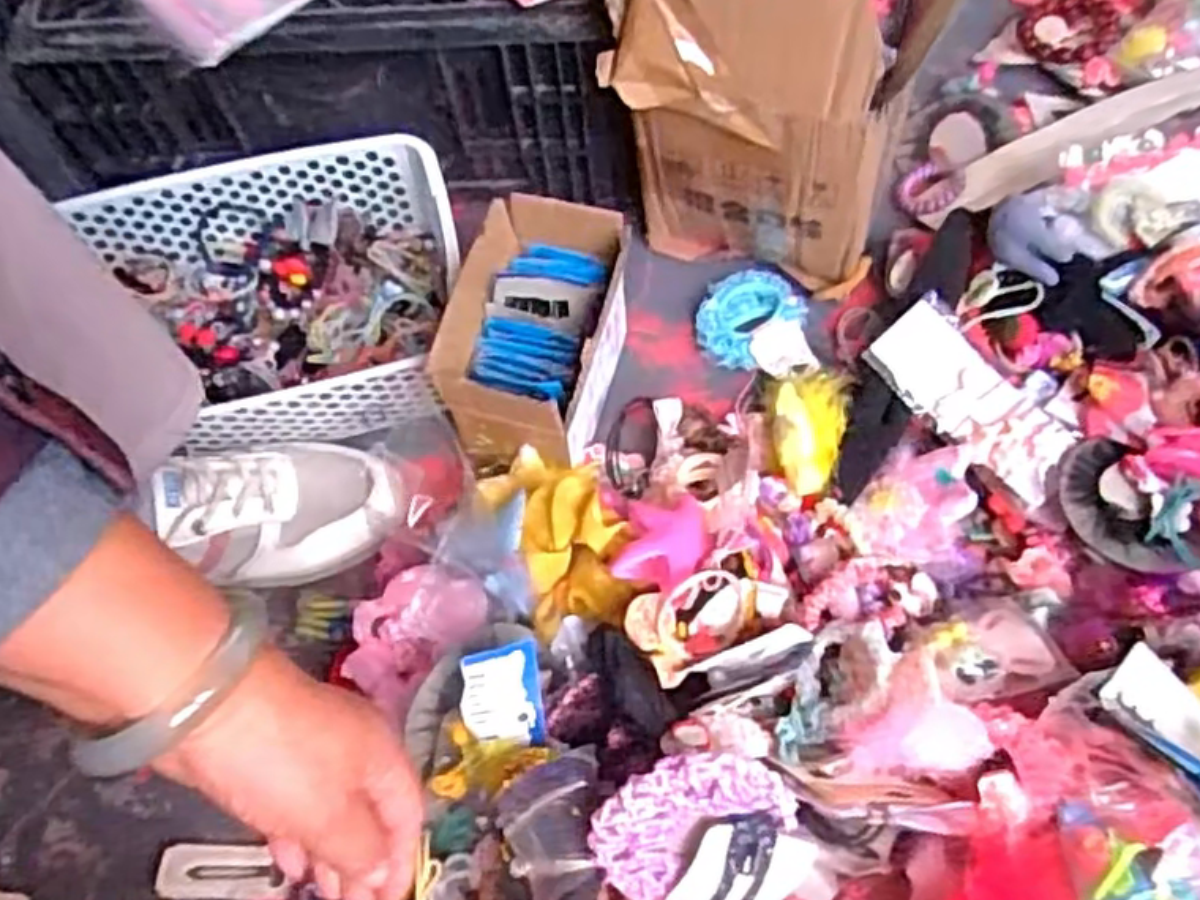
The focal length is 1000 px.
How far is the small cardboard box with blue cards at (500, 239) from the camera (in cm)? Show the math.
Edges: (546, 197), (480, 469)
Actual size: about 17.8 cm
Apparent size = sqrt((546 - 480)^2 + (469 - 197)^2) = 280 px
Depth = focal length * actual size / apparent size = 1000 * 17.8 / 280 = 63.6 cm
